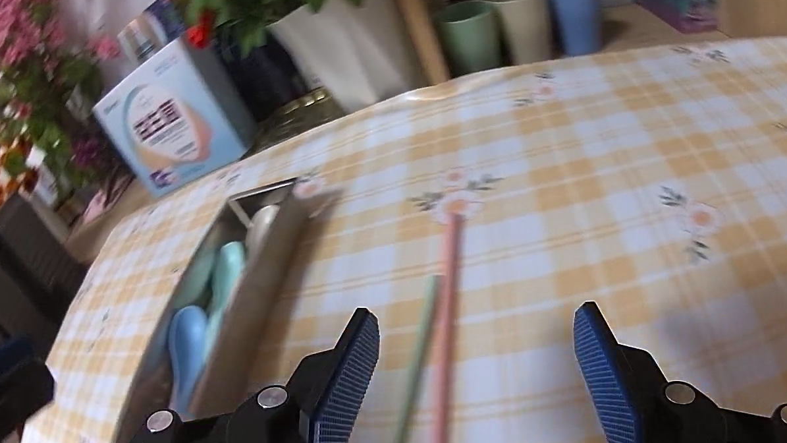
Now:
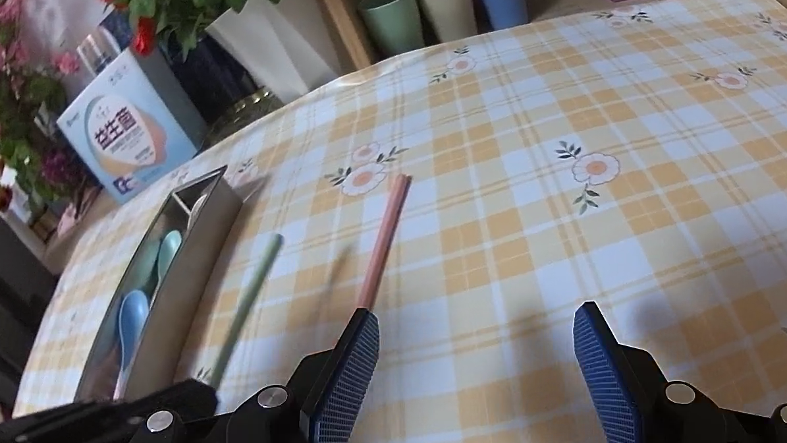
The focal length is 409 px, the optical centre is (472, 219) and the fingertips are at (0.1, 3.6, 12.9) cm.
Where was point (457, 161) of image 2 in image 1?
[559, 198]
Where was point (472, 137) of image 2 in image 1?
[571, 173]
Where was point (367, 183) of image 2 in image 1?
[462, 212]
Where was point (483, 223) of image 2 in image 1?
[596, 268]
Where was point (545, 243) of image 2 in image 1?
[658, 293]
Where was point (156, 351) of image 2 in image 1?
[223, 378]
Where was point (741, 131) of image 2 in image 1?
out of view
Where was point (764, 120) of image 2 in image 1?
out of view
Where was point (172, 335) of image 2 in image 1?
[239, 361]
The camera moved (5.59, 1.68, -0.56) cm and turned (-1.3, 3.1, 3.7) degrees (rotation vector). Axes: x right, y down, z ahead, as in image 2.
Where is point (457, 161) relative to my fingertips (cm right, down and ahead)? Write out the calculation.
In image 1: (559, 198)
Lens distortion: small
Corrected for the turn = (559, 198) rotated by (1.3, -3.1, -3.7) degrees = (534, 184)
Shift in x = 534 - 457 = 77 px
Pixels from centre = 534 - 472 = 62 px
Depth = (focal length * move right - pixels from centre * move ahead) / shift = (409 * 5.59 - 62 * (-0.56)) / 77 = (2286.31 - (-34.72)) / 77 = 2321.03 / 77 = 30.1 cm
Right of the camera = (x - centre x) * depth / focal length = (457 - 472) * 30.1 / 409 = -1.1 cm
Down from the camera = (y - centre y) * depth / focal length = (161 - 219) * 30.1 / 409 = -4.3 cm
Offset = (right, down, depth) - fingertips = (-1.1, -4.3, 30.1) - (0.1, 3.6, 12.9) = (-1.2, -7.9, 17.2) cm
Between the fingers? no
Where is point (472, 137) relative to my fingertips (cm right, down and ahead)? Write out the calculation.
In image 1: (571, 173)
Lens distortion: small
Corrected for the turn = (571, 173) rotated by (1.3, -3.1, -3.7) degrees = (545, 159)
Shift in x = 545 - 472 = 73 px
Pixels from centre = 545 - 472 = 73 px
Depth = (focal length * move right - pixels from centre * move ahead) / shift = (409 * 5.59 - 73 * (-0.56)) / 73 = (2286.31 - (-40.88)) / 73 = 2327.19 / 73 = 31.9 cm
Right of the camera = (x - centre x) * depth / focal length = (472 - 472) * 31.9 / 409 = 0.0 cm
Down from the camera = (y - centre y) * depth / focal length = (137 - 219) * 31.9 / 409 = -6.4 cm
Offset = (right, down, depth) - fingertips = (0.0, -6.4, 31.9) - (0.1, 3.6, 12.9) = (-0.1, -10.0, 19.0) cm
Between the fingers? no
